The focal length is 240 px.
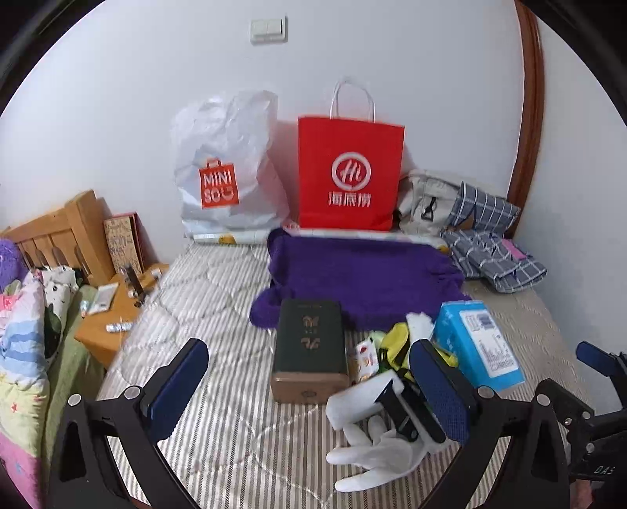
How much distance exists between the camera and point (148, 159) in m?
0.54

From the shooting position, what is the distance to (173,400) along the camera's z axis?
0.07m

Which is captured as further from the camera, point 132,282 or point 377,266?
point 132,282

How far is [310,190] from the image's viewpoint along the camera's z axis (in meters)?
0.52

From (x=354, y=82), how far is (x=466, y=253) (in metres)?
0.48

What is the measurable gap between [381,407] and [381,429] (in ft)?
0.12

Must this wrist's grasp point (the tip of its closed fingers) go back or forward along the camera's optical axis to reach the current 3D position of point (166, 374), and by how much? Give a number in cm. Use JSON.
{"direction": "back", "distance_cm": 5.6}

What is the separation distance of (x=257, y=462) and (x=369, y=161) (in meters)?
0.55

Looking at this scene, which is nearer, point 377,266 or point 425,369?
point 425,369

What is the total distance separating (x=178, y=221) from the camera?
674mm

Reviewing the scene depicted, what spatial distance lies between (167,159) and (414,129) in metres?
0.69

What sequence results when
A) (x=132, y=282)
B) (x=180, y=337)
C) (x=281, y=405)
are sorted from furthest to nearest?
(x=132, y=282)
(x=180, y=337)
(x=281, y=405)

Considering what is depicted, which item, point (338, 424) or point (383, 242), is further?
point (383, 242)

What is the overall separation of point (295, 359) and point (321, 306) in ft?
0.28

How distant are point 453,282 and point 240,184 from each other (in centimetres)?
45.4

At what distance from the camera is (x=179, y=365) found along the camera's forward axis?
0.266 feet

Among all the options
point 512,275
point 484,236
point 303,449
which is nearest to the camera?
point 303,449

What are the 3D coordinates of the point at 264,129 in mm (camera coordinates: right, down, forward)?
(-90, -284, 414)

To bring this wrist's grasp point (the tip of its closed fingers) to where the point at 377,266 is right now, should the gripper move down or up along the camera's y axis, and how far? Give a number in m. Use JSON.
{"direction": "up", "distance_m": 0.045}

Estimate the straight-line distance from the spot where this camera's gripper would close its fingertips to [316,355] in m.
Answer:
0.13

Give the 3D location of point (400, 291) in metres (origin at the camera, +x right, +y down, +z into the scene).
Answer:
(0.165, 0.035, 0.416)

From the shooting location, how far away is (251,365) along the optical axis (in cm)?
30.0

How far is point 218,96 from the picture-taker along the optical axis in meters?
0.36

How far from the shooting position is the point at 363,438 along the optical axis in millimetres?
207

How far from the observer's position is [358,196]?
0.52 metres

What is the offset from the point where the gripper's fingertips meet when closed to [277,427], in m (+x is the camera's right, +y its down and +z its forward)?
(-0.036, 0.143, 0.101)

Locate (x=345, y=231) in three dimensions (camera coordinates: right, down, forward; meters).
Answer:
(0.078, -0.089, 0.514)
